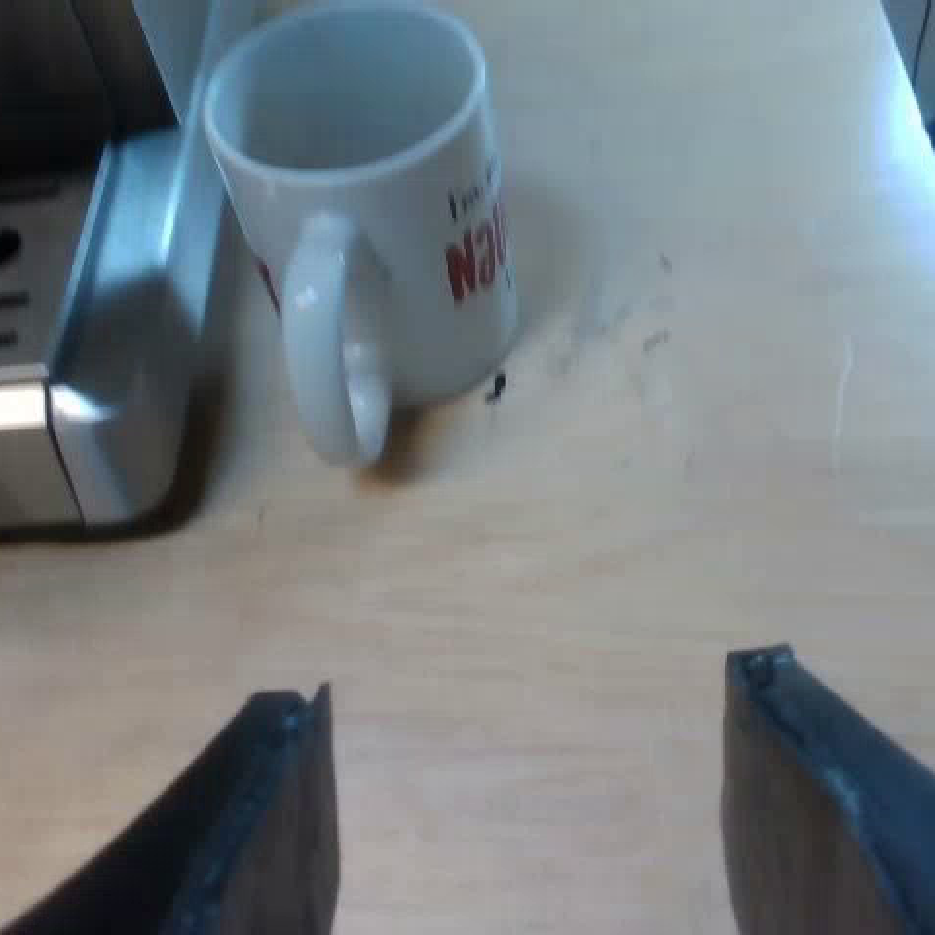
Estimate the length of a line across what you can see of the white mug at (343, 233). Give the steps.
Physical size ≈ 7.5 cm
Opposite edges: (258, 262), (498, 182)
Size in pixels = sqrt((498 - 258)^2 + (262 - 182)^2) = 253 px
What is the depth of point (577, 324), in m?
0.410
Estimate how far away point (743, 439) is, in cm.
37.3
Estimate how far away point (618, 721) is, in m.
0.323
